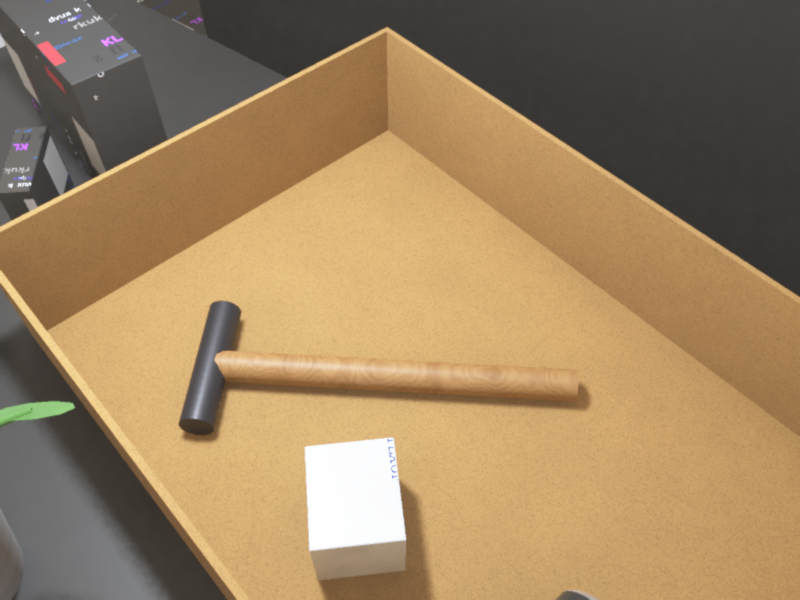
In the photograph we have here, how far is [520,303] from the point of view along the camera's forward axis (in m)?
0.67

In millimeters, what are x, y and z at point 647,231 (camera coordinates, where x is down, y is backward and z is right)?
(-53, -596, 191)

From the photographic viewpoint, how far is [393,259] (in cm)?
70.0

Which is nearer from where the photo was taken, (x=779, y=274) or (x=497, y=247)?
(x=497, y=247)

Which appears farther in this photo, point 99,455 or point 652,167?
point 652,167

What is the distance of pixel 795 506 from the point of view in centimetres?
55.8

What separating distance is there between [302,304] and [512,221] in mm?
213

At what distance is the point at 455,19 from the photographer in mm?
853

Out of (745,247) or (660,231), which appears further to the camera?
(745,247)

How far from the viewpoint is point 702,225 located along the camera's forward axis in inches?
32.50

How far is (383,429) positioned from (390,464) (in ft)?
0.27

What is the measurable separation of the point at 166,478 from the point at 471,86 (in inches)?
15.93

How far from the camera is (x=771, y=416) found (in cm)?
60.2

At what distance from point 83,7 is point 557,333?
0.50m

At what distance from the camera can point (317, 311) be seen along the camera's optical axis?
664 millimetres

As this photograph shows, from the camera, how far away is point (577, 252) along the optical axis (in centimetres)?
67.7

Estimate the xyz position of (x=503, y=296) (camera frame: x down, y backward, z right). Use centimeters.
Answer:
(-0.3, -67.4, 9.0)
